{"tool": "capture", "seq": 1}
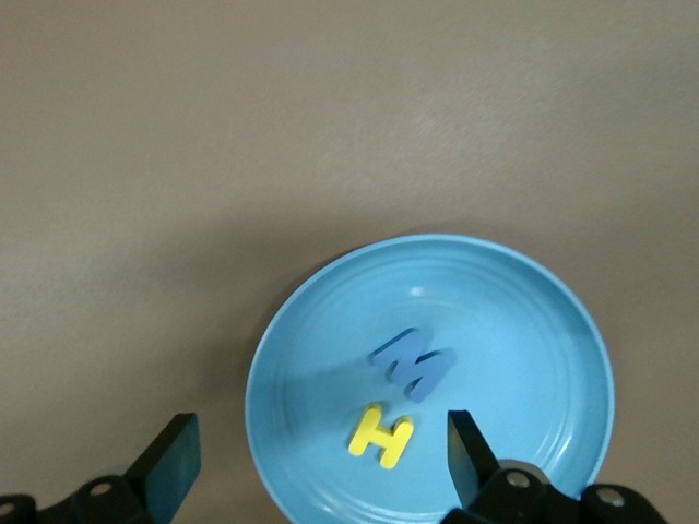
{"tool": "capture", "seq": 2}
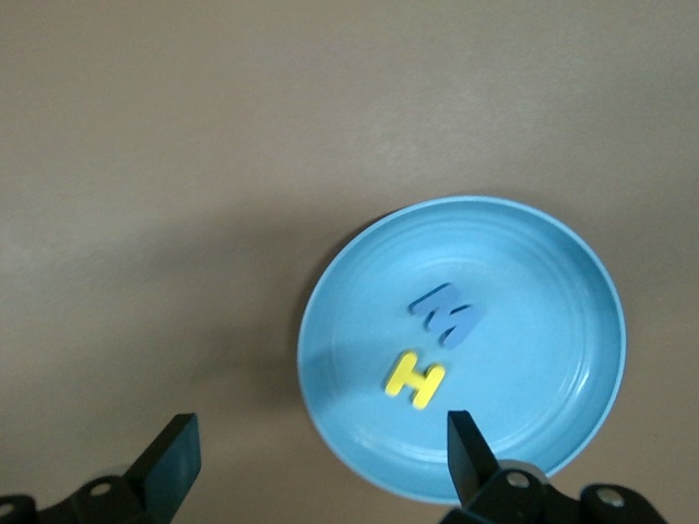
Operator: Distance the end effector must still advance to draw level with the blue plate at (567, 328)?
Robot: It's 4.1 in.
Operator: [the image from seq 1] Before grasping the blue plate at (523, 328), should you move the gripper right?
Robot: yep
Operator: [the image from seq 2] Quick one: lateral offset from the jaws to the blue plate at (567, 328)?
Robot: Roughly 5.9 in right for the blue plate at (567, 328).
